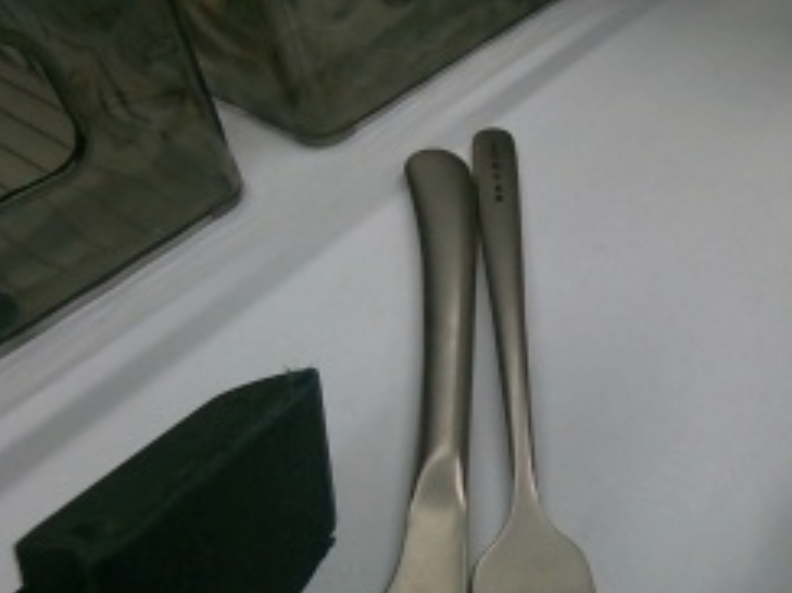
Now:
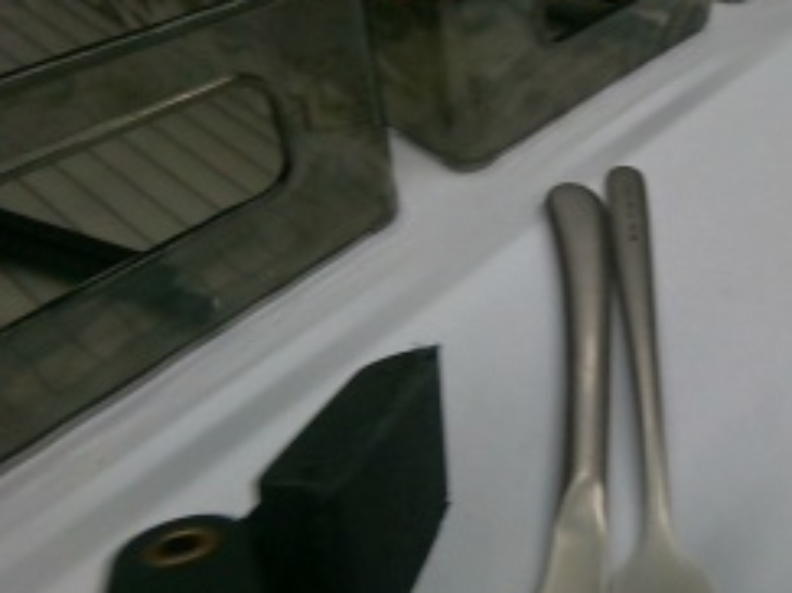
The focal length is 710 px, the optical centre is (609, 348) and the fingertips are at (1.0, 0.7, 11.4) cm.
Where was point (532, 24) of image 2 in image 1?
out of view
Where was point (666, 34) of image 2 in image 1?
out of view
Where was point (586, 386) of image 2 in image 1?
[446, 354]
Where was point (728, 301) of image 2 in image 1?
[604, 256]
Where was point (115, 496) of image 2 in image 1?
out of view
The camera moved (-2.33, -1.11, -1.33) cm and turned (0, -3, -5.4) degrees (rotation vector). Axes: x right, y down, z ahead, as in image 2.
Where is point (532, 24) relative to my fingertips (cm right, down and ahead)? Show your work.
Match in image 1: out of view, so can't triangulate
Depth by eye: about 21.4 cm
Right of the camera = (x - centre x) * depth / focal length = (532 - 609) * 21.4 / 710 = -2.3 cm
Down from the camera = (y - centre y) * depth / focal length = (24 - 348) * 21.4 / 710 = -9.8 cm
Offset = (right, down, depth) - fingertips = (-2.3, -9.8, 21.4) - (1.0, 0.7, 11.4) = (-3.3, -10.5, 10.0) cm
Between the fingers? no
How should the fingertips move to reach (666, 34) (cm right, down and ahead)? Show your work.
Match in image 1: out of view, so can't triangulate
Depth by eye: about 28.3 cm
Right of the camera = (x - centre x) * depth / focal length = (666 - 609) * 28.3 / 710 = 2.3 cm
Down from the camera = (y - centre y) * depth / focal length = (34 - 348) * 28.3 / 710 = -12.5 cm
Offset = (right, down, depth) - fingertips = (2.3, -12.5, 28.3) - (1.0, 0.7, 11.4) = (1.3, -13.2, 16.9) cm
Between the fingers? no
